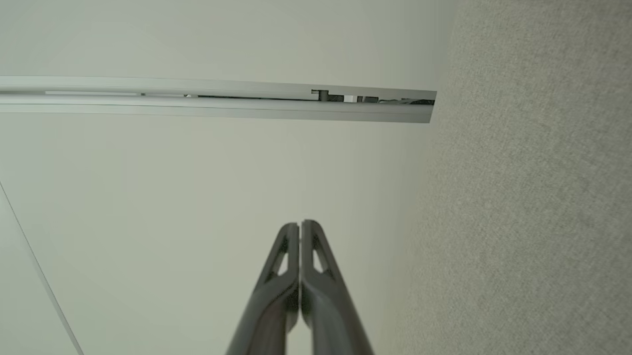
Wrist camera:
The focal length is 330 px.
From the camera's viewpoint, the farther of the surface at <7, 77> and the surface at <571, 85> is the surface at <7, 77>.
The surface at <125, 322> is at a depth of 88.2 centimetres.
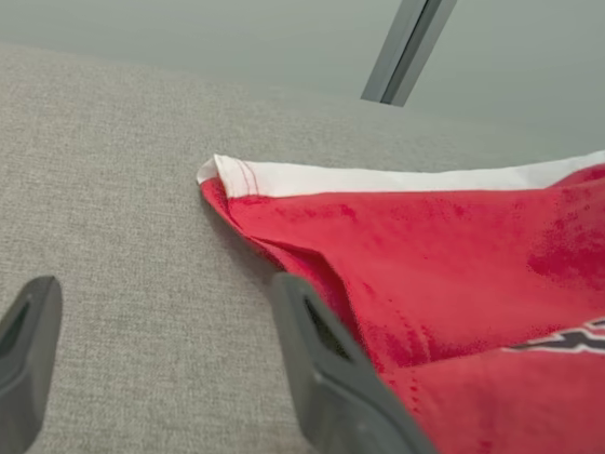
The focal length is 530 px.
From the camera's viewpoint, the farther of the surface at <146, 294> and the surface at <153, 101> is the surface at <153, 101>.
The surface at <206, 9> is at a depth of 60.4 centimetres.
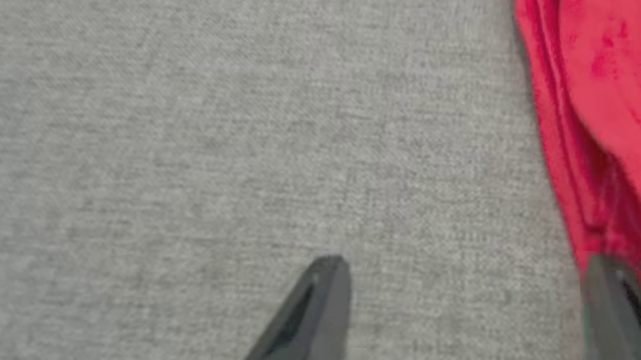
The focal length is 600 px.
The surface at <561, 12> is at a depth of 12.7 centimetres.
